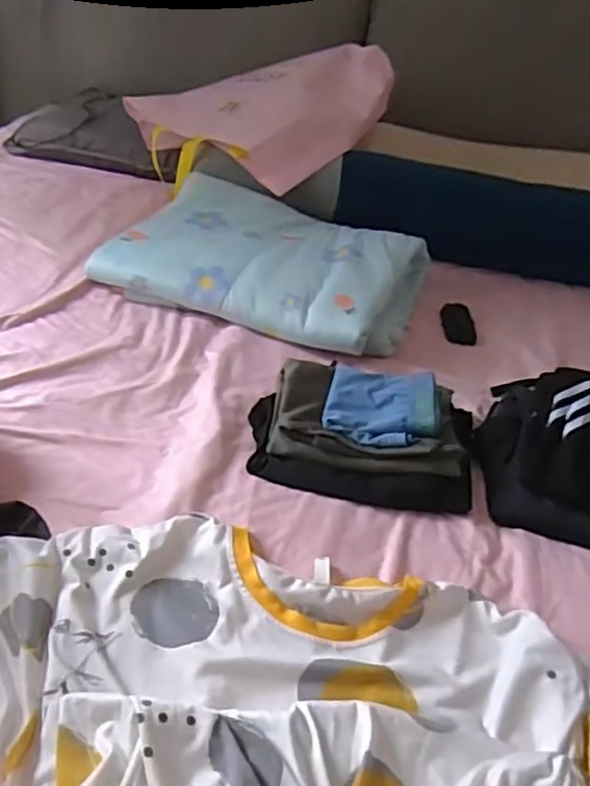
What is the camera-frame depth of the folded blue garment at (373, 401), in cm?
86.8
